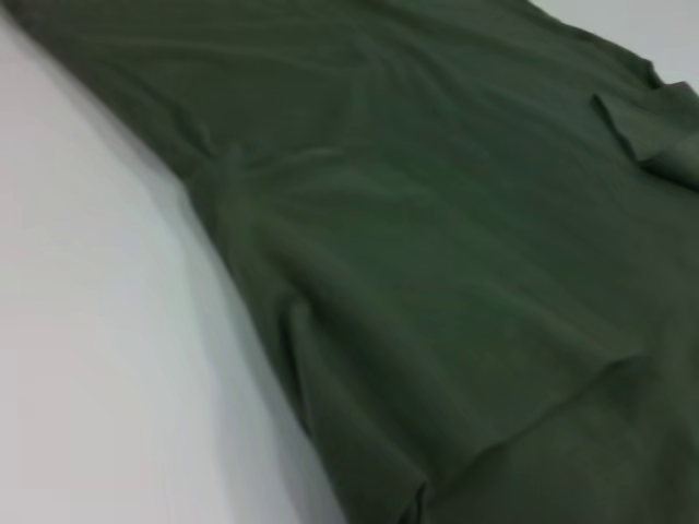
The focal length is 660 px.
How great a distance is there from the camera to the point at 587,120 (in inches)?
19.09

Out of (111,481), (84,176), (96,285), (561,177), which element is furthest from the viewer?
(561,177)

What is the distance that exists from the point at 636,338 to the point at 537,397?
2.99 inches

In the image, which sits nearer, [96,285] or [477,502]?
[477,502]

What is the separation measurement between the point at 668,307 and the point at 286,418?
20.8 centimetres

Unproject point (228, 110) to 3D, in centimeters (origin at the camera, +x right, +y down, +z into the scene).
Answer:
(-6.5, -8.9, 38.1)

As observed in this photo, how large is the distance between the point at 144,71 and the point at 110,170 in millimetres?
103

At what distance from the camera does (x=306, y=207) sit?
320 millimetres

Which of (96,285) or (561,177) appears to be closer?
(96,285)

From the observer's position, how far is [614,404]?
10.57 inches

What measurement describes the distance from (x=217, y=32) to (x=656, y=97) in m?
0.344

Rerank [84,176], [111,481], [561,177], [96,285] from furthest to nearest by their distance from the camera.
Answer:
[561,177], [84,176], [96,285], [111,481]

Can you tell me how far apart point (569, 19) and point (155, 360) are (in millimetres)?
614

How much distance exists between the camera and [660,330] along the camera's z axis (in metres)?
0.313

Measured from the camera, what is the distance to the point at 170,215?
301 millimetres

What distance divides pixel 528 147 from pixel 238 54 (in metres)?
0.200

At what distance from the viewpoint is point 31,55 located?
385 mm

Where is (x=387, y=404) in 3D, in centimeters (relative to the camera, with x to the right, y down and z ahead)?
(1.6, 4.9, 23.7)

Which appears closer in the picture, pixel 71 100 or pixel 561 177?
pixel 71 100

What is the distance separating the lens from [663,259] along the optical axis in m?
0.363

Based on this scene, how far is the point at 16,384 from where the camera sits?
0.217 m

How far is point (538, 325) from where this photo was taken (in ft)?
0.958

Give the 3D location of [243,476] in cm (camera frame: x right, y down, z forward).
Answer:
(-3.1, 6.6, 21.0)
